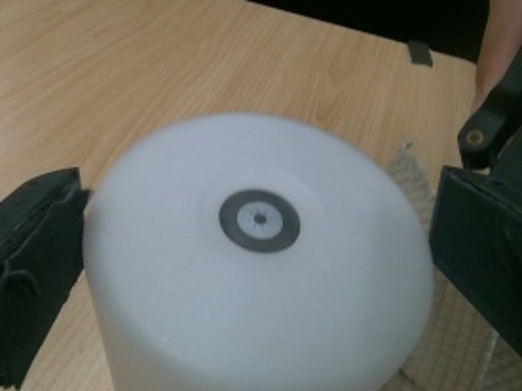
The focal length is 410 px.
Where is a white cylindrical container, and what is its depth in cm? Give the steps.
Pixel: (259, 264)
Endpoints: (84, 252), (428, 252)
Size in pixels = 428 − 84 = 344 px
Physical size ≈ 7.0 cm
Distance from the camera = focal length × physical size ÷ size in pixels = 410 × 7.0 ÷ 344 = 8.3 cm
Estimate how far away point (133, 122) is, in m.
0.305
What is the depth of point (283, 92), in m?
0.350
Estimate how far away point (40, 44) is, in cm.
37.0
